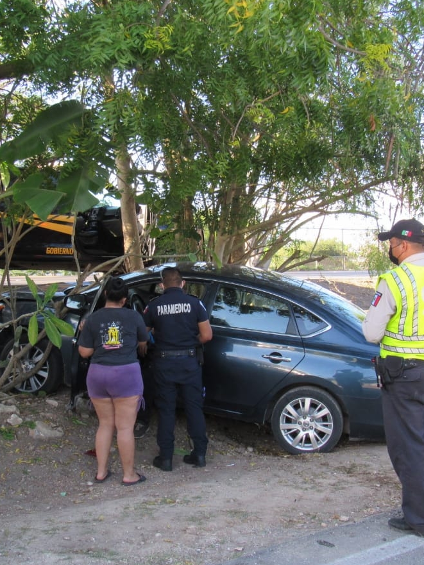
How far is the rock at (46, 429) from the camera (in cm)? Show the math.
Edges: (29, 431), (63, 433)
Actual size ≈ 32.8 cm
Size in the image = √((63 − 29)² + (433 − 431)²) = 34 px
Focal length ≈ 630 px
Distance from the camera = focal length × actual size / size in the image = 630 × 32.8 / 34 = 607.8 cm
